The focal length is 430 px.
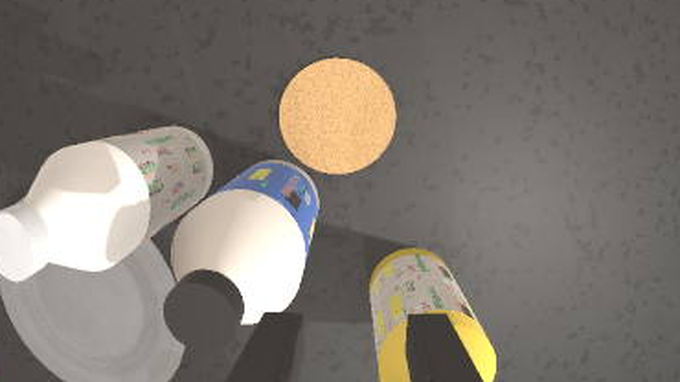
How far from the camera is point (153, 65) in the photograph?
30.8cm

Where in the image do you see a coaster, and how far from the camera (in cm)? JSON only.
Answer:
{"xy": [337, 116], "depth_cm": 31.1}

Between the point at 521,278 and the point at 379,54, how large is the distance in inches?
8.64

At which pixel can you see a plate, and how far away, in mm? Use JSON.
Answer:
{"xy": [100, 324], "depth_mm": 352}

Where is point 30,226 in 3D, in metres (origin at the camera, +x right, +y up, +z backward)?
(-0.123, -0.012, -0.139)

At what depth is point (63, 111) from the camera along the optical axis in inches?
12.41

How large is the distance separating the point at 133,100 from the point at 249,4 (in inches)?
4.69

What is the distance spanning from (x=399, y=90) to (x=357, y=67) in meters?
0.04

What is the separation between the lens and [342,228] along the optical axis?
13.10 inches

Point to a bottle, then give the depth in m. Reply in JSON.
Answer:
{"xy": [239, 254], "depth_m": 0.175}

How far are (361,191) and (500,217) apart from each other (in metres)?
0.12

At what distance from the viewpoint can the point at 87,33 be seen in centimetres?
30.2

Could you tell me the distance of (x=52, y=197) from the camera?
16.0 centimetres

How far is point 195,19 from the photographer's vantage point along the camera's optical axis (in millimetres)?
300

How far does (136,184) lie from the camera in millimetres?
201

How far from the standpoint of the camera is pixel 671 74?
0.977 ft

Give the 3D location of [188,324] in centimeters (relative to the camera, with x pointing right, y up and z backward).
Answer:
(-5.8, -5.0, -15.0)
